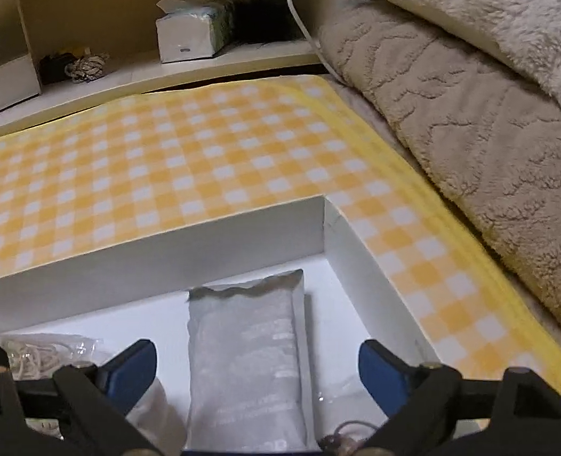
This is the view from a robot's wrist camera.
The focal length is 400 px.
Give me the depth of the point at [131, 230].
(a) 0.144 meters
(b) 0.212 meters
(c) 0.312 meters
(c) 0.312 meters
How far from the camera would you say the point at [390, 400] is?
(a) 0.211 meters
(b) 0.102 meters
(b) 0.102 meters
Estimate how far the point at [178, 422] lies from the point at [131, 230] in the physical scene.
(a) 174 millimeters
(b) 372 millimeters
(a) 174 millimeters
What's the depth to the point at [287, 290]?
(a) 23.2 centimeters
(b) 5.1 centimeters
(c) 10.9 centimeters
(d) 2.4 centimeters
(a) 23.2 centimeters
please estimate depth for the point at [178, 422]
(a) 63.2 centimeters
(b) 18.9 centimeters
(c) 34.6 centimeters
(b) 18.9 centimeters
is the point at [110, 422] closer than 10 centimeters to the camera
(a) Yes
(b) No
(a) Yes
